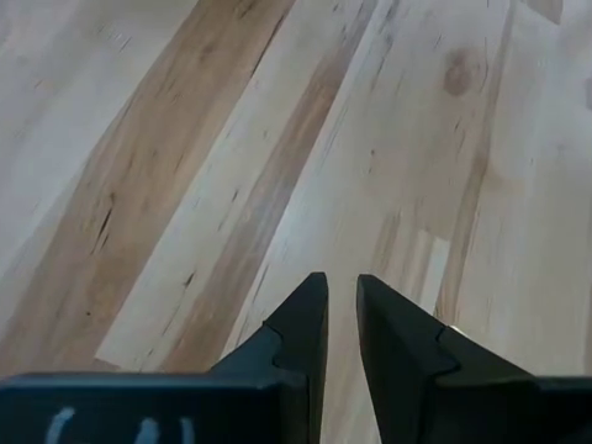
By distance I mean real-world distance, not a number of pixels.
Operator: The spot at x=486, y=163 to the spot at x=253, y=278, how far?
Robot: about 15.4 cm
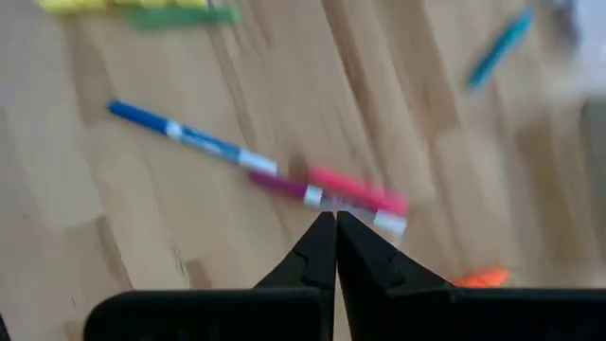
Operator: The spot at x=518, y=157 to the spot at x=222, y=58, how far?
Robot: about 27.6 cm
